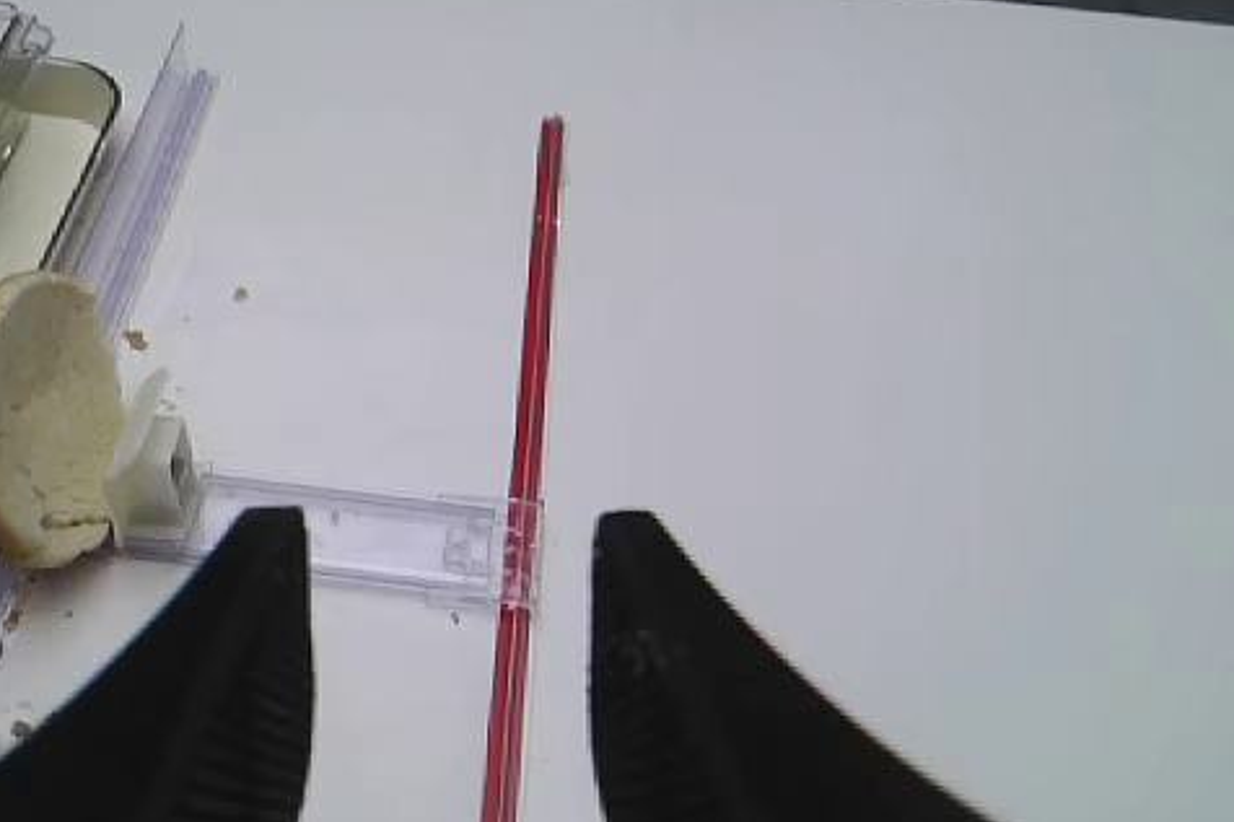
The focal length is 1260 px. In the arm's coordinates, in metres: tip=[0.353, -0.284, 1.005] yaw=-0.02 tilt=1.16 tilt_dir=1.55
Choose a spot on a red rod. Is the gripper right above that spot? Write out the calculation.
Red rod: pixel (506, 724)
Where the gripper would land: below the picture
Error right in the picture ~ 0.003 m
Error up in the picture ~ -0.024 m, ignoring height (the point only appears above the landing spot because of the viewpoint)
Picture right, in the arm's axes = (cos(yaw), sin(yaw)) = (cos(-0.02), sin(-0.02)) = (1.000, -0.020)
Picture up, in the arm's axes = (-sin(yaw), cos(yaw)) = (0.020, 1.000)
Move = error right * picture right + error up * picture up = 0.003 * (1.000, -0.020) + (-0.024) * (0.020, 1.000) = (0.003, -0.024) m
New position = tip + move = (0.353, -0.284) + (0.003, -0.024) = (0.356, -0.308) m
Distance to move = sqrt(0.003**2 + (-0.024)**2) = 0.024 m
Lined up (within 0.02 m)? 0.024 >= 0.02, so no
